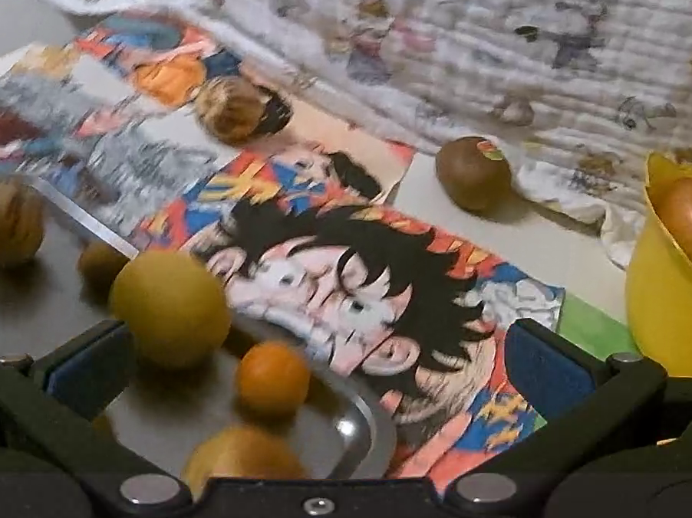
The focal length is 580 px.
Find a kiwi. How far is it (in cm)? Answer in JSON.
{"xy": [472, 173], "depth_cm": 43.1}
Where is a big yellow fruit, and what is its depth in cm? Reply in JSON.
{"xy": [172, 309], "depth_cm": 25.3}
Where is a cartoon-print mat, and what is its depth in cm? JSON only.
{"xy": [390, 271], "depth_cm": 36.3}
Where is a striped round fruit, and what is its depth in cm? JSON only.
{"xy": [7, 221], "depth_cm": 27.6}
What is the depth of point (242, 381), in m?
0.26
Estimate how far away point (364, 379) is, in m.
0.29
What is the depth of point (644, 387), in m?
0.08
